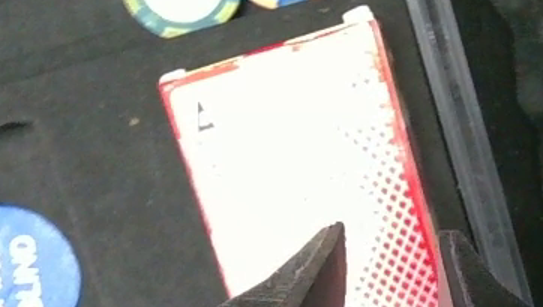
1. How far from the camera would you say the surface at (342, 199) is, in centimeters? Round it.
20cm
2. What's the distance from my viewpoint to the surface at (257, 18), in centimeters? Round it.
20cm
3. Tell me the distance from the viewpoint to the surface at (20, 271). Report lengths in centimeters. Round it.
24cm
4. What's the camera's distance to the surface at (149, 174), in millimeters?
210mm
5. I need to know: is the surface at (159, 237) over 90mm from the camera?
yes
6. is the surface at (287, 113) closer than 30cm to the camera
yes
